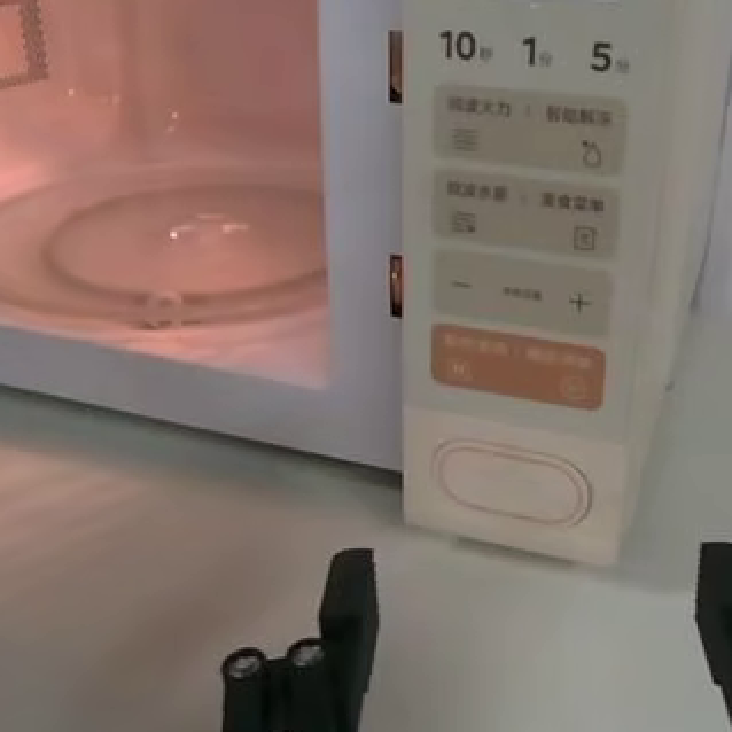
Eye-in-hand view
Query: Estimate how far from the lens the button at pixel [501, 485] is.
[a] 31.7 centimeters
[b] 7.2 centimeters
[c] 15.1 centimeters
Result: a
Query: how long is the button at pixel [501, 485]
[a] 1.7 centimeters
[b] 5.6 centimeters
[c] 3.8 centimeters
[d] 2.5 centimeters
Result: b
